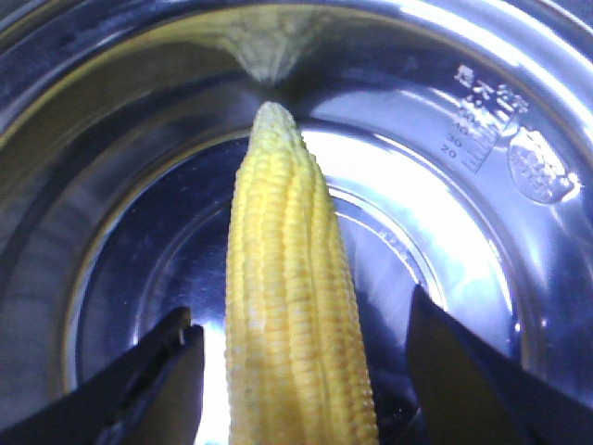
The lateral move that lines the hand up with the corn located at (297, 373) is 0.2 centimetres to the left.
